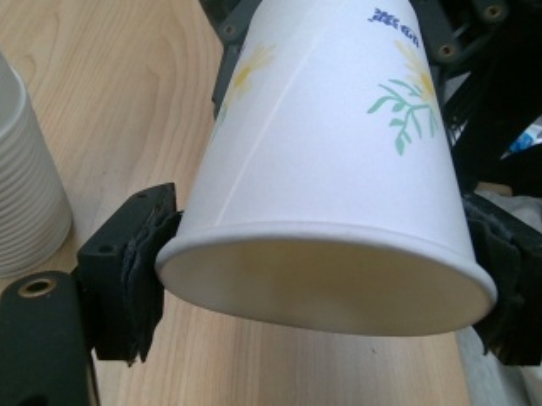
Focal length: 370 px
Need depth of pixel 168,274 from the camera.
Answer: 7.6 cm.
Need depth of pixel 71,180 from the camera.
Answer: 24.9 cm.
Need depth of pixel 241,19 from the camera.
Answer: 14.5 cm.
Need depth of pixel 148,374 from the camera.
Answer: 19.7 cm.
Need depth of pixel 109,307 from the camera.
Answer: 7.1 cm.
Need depth of pixel 446,383 from the camera.
Answer: 23.4 cm.
